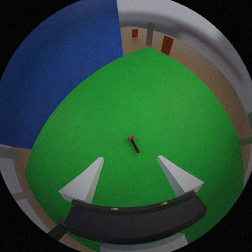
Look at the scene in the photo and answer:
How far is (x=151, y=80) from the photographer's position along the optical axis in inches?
9.04

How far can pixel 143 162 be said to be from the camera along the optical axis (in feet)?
0.573

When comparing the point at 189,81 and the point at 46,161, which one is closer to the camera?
the point at 46,161

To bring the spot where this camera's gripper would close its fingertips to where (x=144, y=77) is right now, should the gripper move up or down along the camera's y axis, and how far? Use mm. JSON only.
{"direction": "up", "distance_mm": 206}

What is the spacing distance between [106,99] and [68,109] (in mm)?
131

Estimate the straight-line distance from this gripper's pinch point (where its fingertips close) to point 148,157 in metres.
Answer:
0.078

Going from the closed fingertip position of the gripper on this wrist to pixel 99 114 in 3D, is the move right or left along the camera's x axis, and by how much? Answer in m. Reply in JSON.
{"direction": "left", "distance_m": 0.078}

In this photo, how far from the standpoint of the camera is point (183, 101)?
8.08 inches

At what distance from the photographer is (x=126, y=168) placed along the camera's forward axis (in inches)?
6.83

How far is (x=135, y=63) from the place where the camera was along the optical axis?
0.840ft

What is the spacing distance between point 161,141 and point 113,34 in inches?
25.10

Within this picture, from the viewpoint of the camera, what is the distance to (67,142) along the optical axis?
0.196 meters

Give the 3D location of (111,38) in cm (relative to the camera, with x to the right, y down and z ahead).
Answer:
(-9.4, -54.8, 30.5)

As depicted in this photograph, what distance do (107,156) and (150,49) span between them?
0.516 metres

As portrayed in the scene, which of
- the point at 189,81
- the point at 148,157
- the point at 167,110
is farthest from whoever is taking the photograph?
the point at 189,81

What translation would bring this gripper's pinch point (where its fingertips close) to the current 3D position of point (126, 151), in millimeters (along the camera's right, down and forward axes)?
(-8, 7, 68)

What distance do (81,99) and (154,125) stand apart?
228mm

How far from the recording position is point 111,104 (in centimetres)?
21.5

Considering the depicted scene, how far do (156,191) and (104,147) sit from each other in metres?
0.174

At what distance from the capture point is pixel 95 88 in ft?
0.768

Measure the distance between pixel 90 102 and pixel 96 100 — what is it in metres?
0.022

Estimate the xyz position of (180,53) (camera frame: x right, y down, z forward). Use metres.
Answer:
(1.436, -1.909, 1.231)

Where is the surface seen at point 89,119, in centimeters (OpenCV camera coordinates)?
(-9.7, -1.8, 20.8)

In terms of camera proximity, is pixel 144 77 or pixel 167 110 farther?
pixel 144 77

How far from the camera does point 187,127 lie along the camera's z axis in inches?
7.32

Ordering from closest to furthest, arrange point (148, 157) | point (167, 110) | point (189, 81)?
point (148, 157)
point (167, 110)
point (189, 81)
